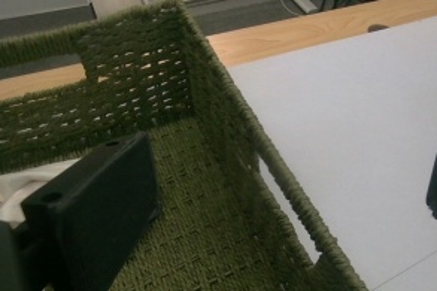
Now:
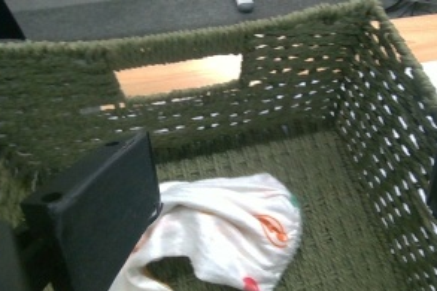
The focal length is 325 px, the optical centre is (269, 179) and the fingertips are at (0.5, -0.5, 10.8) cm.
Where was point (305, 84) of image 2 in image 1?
[152, 76]
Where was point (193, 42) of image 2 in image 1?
[23, 46]
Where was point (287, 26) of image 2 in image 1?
[107, 25]
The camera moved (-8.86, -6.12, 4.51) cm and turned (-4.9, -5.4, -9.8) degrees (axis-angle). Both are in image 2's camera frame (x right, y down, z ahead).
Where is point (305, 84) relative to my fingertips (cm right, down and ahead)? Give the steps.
Same point in image 1: (152, 76)
Lens distortion: small
With the camera's turn undone = (152, 76) rotated by (4.9, 5.4, 9.8) degrees = (204, 32)
Parallax in x = 204 − 305 = -101 px
Pixels from centre = 204 − 269 = -65 px
Depth = (focal length × move right − pixels from centre × move ahead) / parallax = (325 × (-8.86) − (-65) × 4.51) / (-101) = (-2879.5 − (-293.15)) / (-101) = -2586.35 / (-101) = 25.6 cm
Right of the camera = (x − centre x) × depth / focal length = (305 − 269) × 25.6 / 325 = 2.8 cm
Down from the camera = (y − centre y) × depth / focal length = (84 − 179) × 25.6 / 325 = -7.5 cm
Offset = (right, down, depth) − fingertips = (2.8, -7.5, 25.6) − (0.5, -0.5, 10.8) = (2.3, -7.0, 14.8) cm
Between the fingers? no
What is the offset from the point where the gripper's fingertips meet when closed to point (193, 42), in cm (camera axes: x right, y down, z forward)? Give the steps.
Same point in image 1: (23, 46)
Lens distortion: small
With the camera's turn undone = (23, 46) rotated by (4.9, 5.4, 9.8) degrees = (86, -16)
Parallax in x = 86 − 193 = -107 px
Pixels from centre = 86 − 269 = -183 px
Depth = (focal length × move right − pixels from centre × move ahead) / parallax = (325 × (-8.86) − (-183) × 4.51) / (-107) = (-2879.5 − (-825.33)) / (-107) = -2054.17 / (-107) = 19.2 cm
Right of the camera = (x − centre x) × depth / focal length = (193 − 269) × 19.2 / 325 = -4.5 cm
Down from the camera = (y − centre y) × depth / focal length = (42 − 179) × 19.2 / 325 = -8.1 cm
Offset = (right, down, depth) − fingertips = (-4.5, -8.1, 19.2) − (0.5, -0.5, 10.8) = (-5.0, -7.6, 8.4) cm
Between the fingers? no
